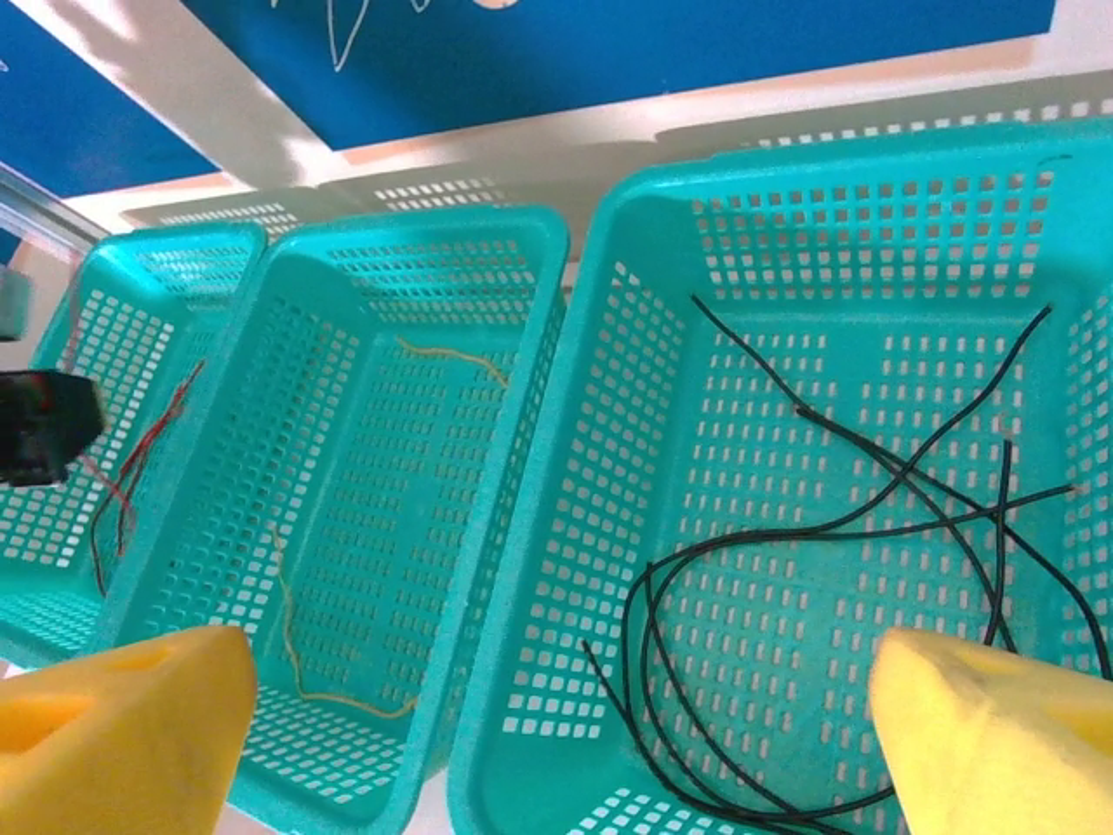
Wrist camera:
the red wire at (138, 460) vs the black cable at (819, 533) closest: The black cable
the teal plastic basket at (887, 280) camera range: 373 millimetres
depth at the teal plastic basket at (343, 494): 523 millimetres
